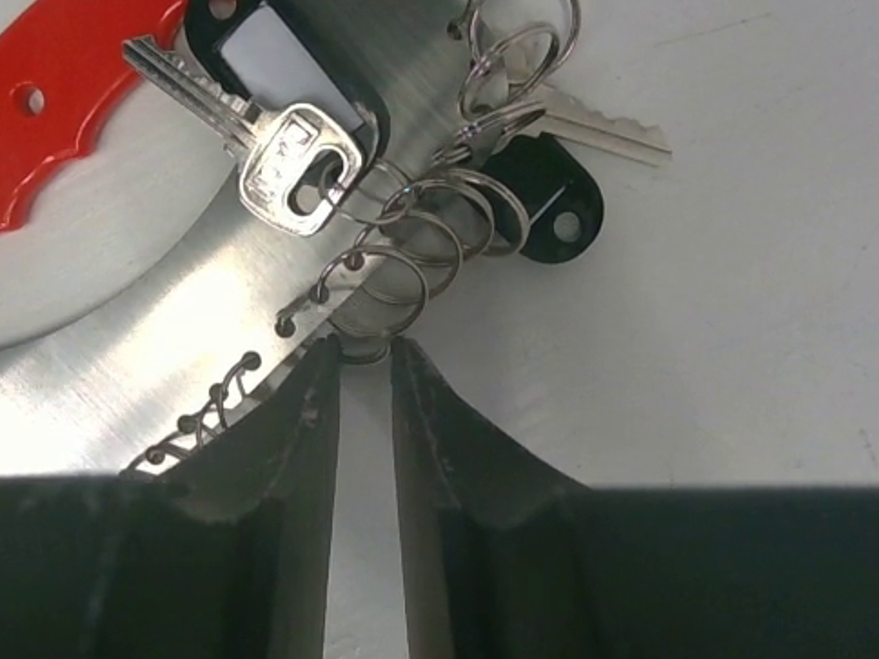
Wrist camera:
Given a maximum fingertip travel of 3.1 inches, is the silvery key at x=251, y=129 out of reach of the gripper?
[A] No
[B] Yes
A

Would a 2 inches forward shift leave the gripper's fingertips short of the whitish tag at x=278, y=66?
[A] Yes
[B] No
B

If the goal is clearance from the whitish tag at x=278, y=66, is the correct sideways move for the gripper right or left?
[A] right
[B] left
A

